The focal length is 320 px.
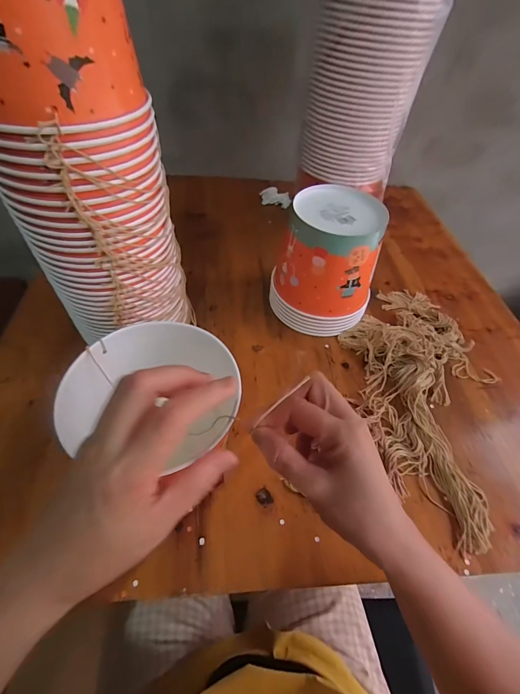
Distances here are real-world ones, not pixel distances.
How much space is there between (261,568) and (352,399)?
0.771 ft

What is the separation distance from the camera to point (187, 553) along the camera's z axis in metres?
0.336

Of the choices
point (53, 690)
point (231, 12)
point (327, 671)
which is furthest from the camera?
point (231, 12)

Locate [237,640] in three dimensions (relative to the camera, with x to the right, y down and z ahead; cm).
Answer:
(-2.6, 34.5, 38.1)

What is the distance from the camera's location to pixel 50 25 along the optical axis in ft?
0.726

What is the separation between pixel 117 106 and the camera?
274mm

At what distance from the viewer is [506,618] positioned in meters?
0.862

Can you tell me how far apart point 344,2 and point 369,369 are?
0.489 m

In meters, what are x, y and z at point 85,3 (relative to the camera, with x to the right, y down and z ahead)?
(-0.123, -0.242, 0.228)

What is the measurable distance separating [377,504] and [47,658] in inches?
23.44

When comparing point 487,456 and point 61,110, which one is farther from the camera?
point 487,456

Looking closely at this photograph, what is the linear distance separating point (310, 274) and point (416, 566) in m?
0.344

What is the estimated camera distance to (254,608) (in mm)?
480

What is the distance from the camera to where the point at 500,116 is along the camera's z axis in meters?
0.752

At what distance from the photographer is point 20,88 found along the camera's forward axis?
23.5cm

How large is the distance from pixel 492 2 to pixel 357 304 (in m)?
0.669

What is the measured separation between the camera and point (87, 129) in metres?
0.266

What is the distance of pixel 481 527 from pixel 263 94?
0.854 m

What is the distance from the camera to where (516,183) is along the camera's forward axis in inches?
33.47

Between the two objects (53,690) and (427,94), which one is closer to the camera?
(53,690)

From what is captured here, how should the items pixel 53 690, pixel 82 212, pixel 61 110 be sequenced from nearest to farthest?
pixel 61 110
pixel 82 212
pixel 53 690

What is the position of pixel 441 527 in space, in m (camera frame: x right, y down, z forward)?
(0.203, 0.201, 0.362)

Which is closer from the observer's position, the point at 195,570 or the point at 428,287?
the point at 195,570
